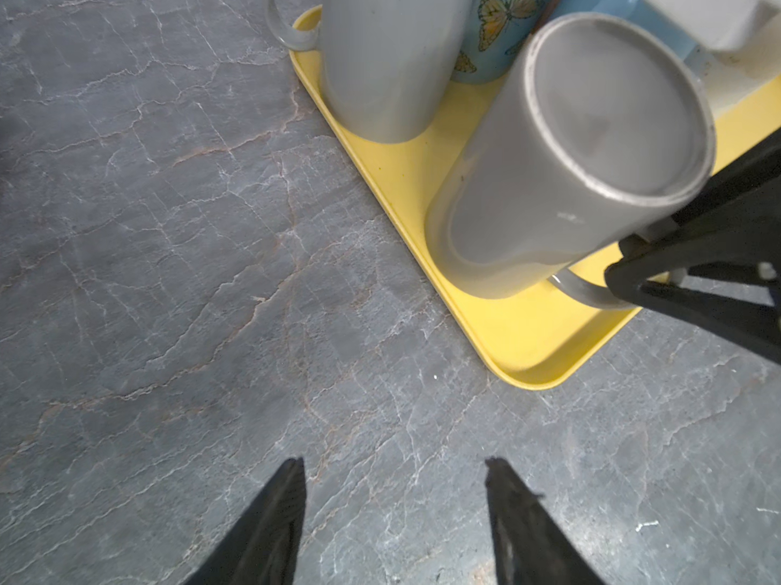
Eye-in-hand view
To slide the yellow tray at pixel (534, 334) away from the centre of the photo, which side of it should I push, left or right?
left
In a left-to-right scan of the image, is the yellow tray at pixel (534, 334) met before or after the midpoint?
after
